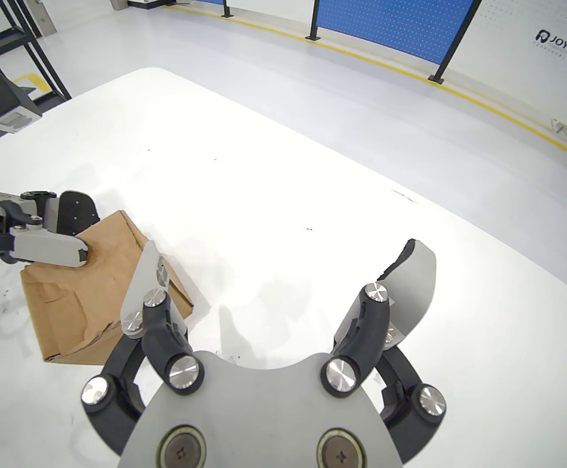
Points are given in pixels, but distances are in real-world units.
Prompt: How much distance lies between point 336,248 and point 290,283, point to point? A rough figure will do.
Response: ~0.07 m.

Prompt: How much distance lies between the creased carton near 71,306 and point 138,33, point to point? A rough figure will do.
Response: ~3.58 m.

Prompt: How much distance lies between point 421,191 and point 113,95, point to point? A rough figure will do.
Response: ~1.39 m.

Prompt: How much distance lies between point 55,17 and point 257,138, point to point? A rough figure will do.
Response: ~5.01 m.

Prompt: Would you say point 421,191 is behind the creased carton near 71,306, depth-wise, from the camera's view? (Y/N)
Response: Y.

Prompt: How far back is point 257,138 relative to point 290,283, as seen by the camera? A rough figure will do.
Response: ~0.12 m.

